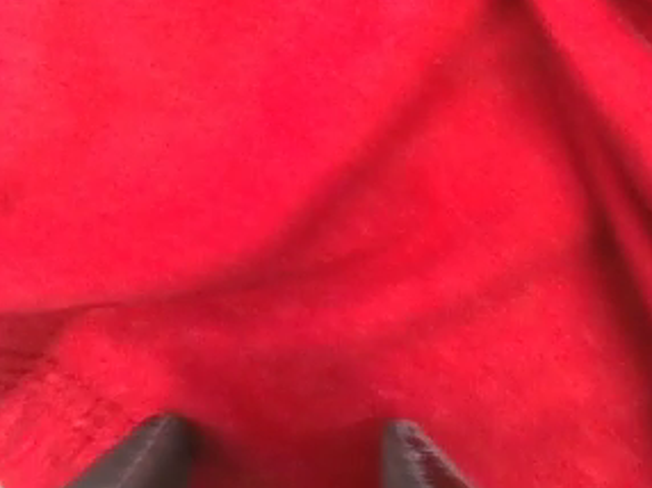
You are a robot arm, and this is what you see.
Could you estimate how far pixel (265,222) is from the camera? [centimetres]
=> 13.8
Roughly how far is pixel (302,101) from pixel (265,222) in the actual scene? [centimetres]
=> 1.9
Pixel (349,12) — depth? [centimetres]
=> 13.8
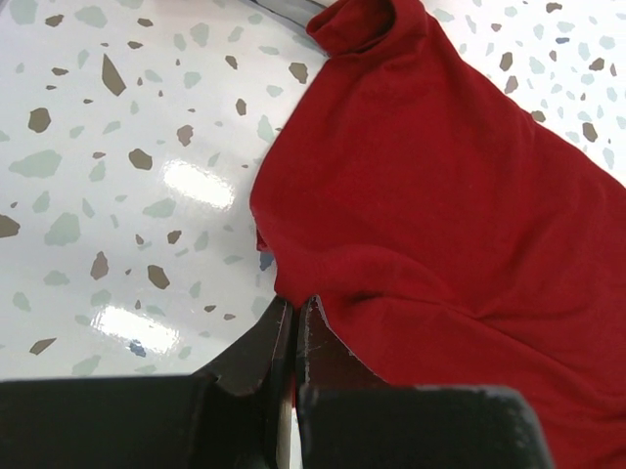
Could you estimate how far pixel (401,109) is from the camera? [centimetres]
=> 33.7
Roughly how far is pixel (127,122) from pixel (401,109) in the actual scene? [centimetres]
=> 22.7
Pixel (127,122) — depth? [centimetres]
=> 29.3
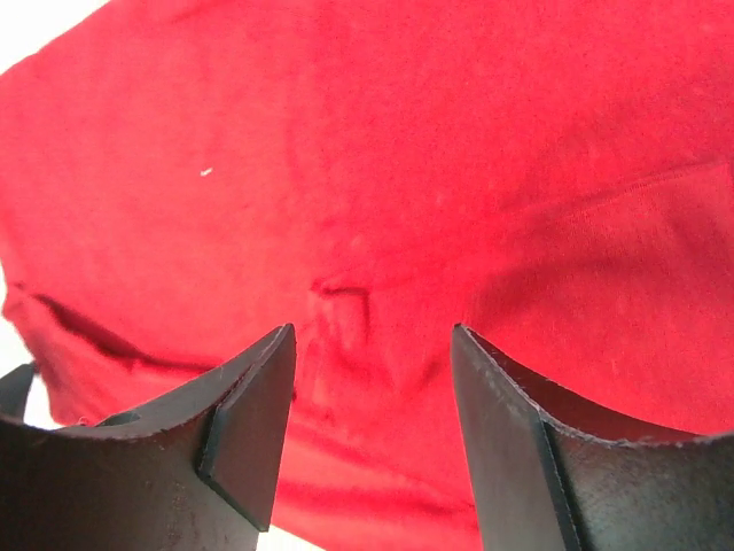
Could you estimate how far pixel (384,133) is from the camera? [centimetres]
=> 19.6
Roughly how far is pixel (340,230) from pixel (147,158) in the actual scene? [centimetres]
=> 15.0
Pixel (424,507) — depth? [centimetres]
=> 25.7
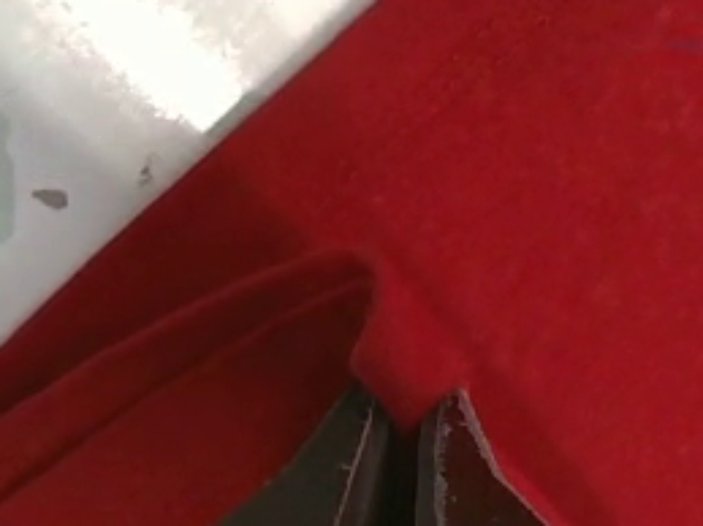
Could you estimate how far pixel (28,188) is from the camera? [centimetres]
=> 16.7
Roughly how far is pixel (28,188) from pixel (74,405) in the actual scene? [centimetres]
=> 3.5
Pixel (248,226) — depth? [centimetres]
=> 17.9
